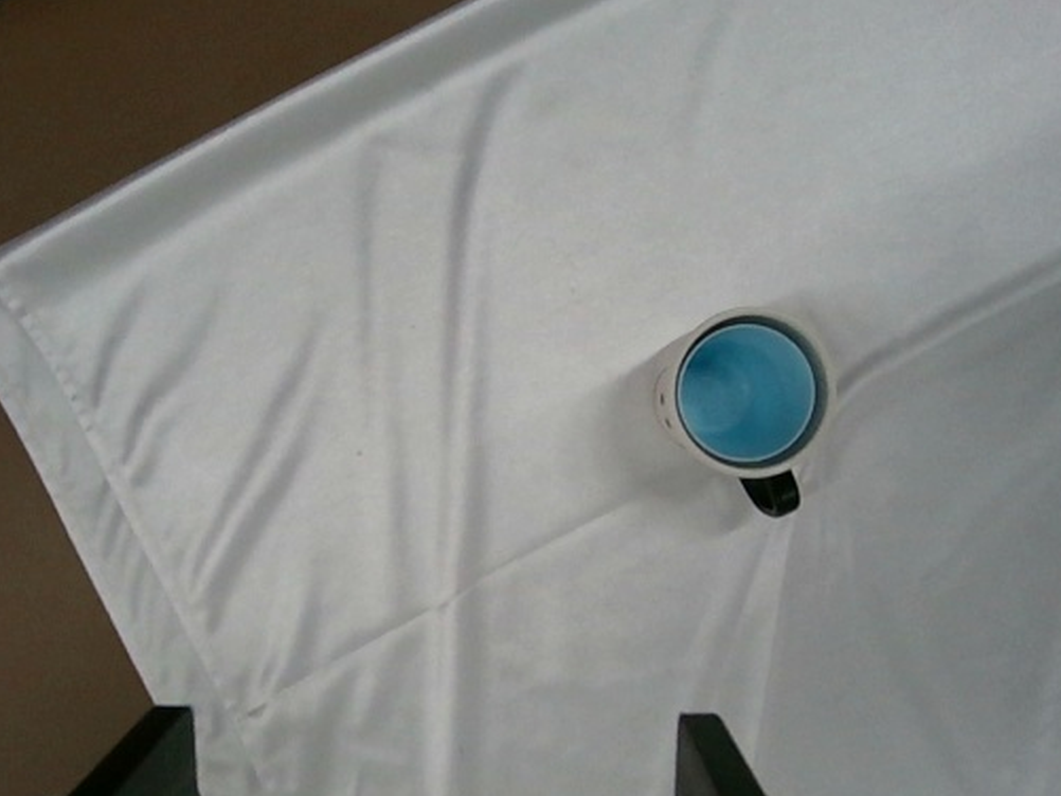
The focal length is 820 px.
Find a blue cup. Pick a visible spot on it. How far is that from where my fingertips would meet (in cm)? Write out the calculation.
Where the fingertips would meet: at (437, 751), depth ≈ 16.4 cm
Blue cup: at (744, 390), depth ≈ 52.3 cm
Forward = object depth − fingertip depth = 52.3 − 16.4 = 35.9 cm
Right of the fingertips ≈ 17.3 cm
Down from the fingertips ≈ -9.4 cm
Total distance = √(forward² + right² + down²) = √(35.9² + 17.3² + (-9.4)²) = 40.9 cm
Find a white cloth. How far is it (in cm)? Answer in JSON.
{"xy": [320, 377], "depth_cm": 54.3}
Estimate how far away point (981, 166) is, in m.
0.531
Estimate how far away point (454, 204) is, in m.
0.537
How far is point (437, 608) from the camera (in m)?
0.549
